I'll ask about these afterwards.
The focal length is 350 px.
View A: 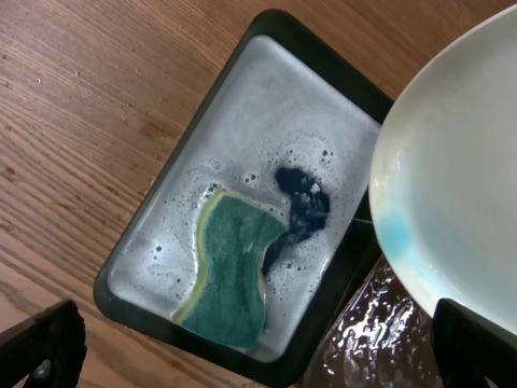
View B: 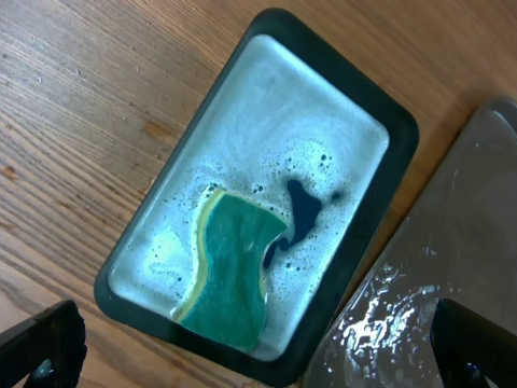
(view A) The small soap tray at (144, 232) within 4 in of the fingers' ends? No
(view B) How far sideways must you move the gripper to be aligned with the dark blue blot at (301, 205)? Right 1.6 in
